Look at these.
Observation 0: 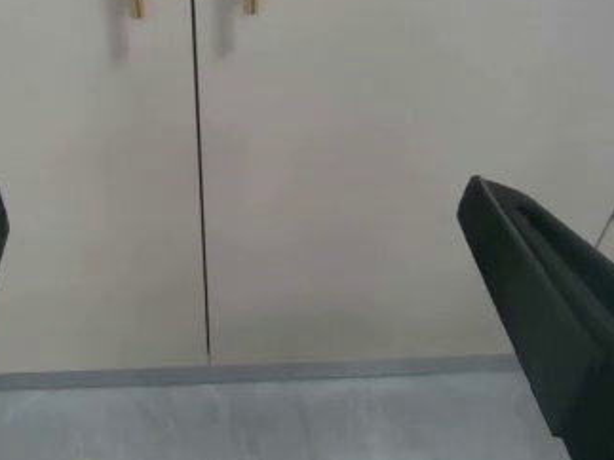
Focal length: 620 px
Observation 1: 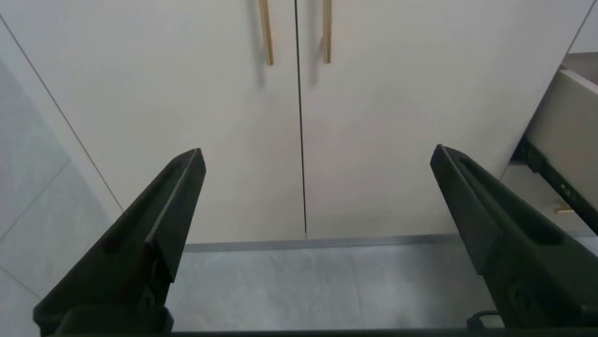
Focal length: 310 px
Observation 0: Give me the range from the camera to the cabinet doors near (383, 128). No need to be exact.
22 inches
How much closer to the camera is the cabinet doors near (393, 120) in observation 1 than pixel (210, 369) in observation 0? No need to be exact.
11 inches
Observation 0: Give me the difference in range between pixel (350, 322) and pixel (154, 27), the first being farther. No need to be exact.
11 inches
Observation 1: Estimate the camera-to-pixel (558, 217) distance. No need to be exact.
28 inches
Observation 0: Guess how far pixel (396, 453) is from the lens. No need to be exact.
31 inches
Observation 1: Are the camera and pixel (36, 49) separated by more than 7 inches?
yes
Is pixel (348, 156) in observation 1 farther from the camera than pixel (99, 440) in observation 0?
no
